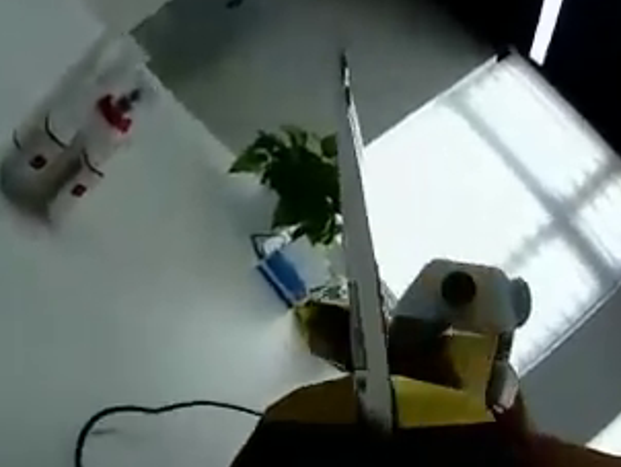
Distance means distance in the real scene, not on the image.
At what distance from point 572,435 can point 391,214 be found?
6.115ft

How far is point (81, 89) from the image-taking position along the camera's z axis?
34.4 centimetres

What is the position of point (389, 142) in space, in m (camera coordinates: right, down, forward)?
(0.522, -0.598, 2.805)

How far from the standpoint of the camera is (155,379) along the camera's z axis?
1.328 ft

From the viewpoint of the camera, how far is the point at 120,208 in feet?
1.884

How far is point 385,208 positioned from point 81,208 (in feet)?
7.793

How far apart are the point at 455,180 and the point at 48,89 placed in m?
2.507

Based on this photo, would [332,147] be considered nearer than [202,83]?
Yes

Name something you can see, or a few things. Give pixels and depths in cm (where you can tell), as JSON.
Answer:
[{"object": "potted plant", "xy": [303, 182], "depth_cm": 121.1}, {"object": "black cable", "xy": [114, 410]}]

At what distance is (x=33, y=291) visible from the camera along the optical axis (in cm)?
31.8

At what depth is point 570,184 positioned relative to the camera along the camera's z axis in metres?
2.470

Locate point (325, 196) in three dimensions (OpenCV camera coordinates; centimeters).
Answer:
(4.4, -10.6, 124.8)

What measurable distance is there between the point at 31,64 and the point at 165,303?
0.399 metres

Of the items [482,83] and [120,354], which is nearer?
[120,354]

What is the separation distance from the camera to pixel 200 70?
3.147 metres

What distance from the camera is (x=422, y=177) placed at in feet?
8.889

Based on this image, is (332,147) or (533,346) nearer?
(332,147)

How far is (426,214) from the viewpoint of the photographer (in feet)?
8.715
